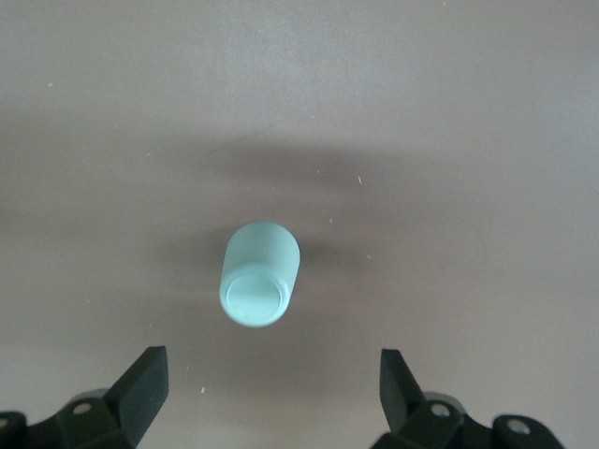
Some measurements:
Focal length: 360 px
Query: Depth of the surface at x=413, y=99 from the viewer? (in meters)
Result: roughly 0.320 meters
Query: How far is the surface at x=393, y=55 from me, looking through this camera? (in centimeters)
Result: roughly 30.9 centimeters
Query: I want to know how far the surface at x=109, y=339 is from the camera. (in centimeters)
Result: roughly 39.4 centimeters
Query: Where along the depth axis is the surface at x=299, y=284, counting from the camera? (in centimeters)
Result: roughly 37.7 centimeters
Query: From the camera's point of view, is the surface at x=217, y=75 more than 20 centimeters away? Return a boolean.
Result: true
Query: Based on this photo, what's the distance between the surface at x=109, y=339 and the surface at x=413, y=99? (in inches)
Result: roughly 15.6 inches
